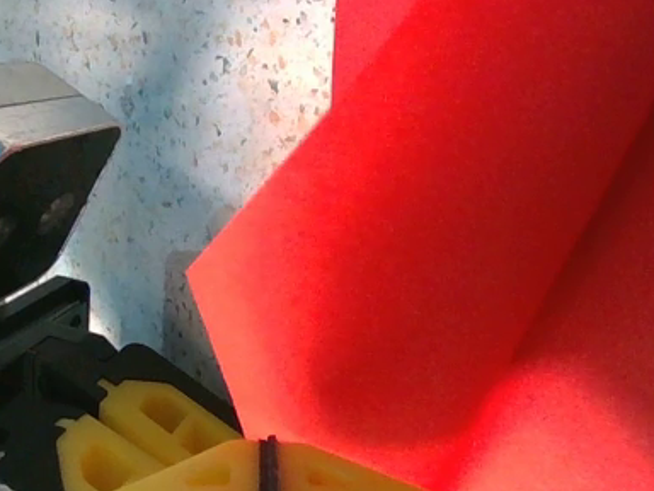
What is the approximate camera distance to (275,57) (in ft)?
0.455

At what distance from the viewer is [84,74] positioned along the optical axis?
0.199m

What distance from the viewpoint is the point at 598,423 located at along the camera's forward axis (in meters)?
0.105

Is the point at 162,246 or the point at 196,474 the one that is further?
the point at 162,246

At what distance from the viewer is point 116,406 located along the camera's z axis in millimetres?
142

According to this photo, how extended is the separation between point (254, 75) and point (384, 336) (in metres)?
0.070

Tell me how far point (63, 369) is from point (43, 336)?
14mm

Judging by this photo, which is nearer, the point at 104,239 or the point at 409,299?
the point at 409,299

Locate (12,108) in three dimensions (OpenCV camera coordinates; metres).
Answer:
(-0.052, -0.023, 0.105)

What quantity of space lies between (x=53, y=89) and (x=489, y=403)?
97 mm

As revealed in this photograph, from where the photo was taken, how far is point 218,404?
0.524 feet

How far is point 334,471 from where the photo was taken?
0.262 feet

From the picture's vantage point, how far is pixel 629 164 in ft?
0.315

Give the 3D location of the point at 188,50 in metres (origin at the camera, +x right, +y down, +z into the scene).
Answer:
(-0.034, -0.048, 0.160)

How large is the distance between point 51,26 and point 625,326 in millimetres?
193

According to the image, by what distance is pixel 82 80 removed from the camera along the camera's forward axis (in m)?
0.201

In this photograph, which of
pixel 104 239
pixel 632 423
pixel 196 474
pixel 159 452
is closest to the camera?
pixel 196 474
